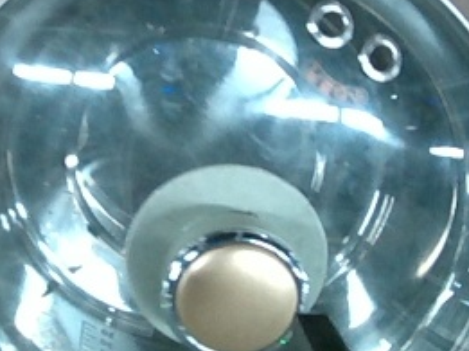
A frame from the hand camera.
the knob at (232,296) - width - 3.7 cm
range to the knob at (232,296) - 21.0 cm
